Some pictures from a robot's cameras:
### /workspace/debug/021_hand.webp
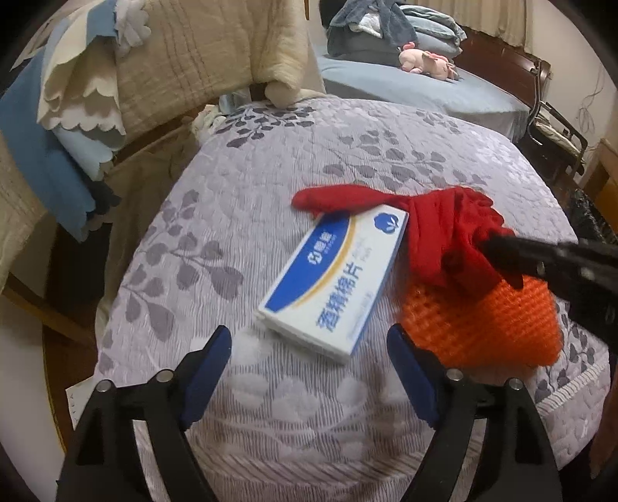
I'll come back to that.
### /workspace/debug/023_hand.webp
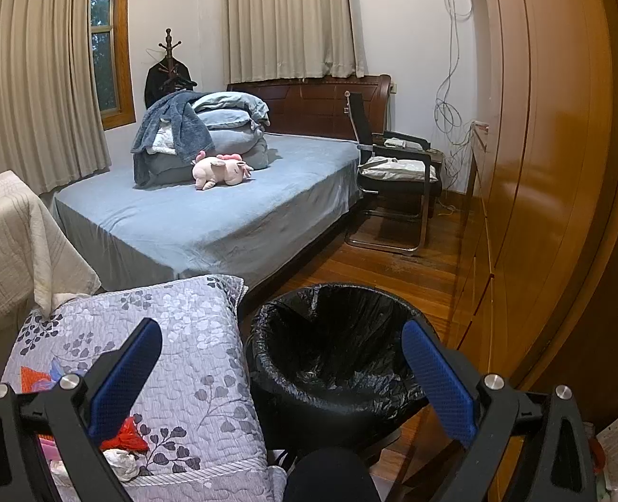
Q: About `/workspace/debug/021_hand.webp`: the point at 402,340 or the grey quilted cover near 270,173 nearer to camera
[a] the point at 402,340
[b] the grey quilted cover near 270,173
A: a
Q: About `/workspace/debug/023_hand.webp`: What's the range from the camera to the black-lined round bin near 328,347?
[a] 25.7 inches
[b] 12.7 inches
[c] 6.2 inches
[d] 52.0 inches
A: a
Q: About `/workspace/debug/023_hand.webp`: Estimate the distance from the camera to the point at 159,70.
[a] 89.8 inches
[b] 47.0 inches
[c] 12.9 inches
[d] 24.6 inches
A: a
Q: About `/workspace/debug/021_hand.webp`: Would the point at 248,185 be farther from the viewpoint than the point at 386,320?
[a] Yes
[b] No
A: a
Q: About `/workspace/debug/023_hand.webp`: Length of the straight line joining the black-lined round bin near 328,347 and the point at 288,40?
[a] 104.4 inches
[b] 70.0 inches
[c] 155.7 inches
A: a
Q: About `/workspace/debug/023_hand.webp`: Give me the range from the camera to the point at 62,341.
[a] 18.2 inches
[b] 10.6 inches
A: a
